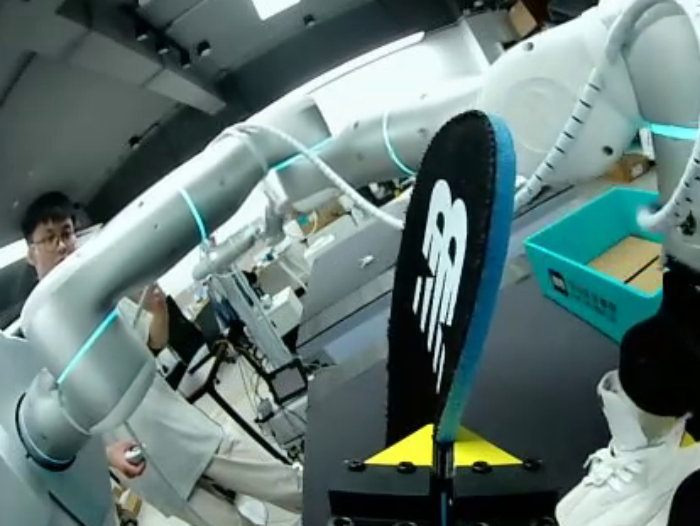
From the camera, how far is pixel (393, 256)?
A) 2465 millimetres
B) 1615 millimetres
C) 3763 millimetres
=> B)
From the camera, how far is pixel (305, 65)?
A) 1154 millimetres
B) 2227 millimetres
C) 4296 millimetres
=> C)
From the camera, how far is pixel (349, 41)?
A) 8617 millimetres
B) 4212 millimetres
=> B)
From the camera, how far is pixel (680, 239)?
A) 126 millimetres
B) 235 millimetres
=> A)
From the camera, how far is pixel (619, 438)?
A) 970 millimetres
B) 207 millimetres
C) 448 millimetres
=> B)
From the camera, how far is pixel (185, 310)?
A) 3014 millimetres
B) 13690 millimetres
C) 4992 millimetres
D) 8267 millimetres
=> C)
